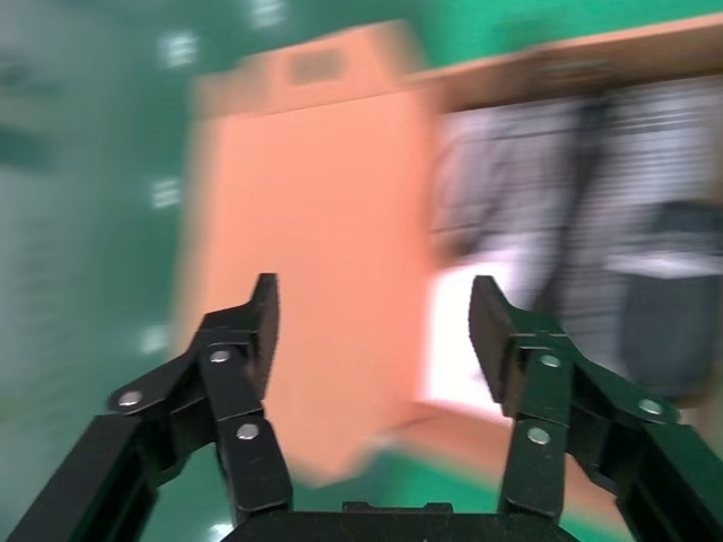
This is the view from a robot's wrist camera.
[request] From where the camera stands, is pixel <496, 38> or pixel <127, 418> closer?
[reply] pixel <127, 418>
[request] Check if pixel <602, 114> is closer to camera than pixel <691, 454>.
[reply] no
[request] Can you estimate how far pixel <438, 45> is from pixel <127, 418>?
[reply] 386 millimetres
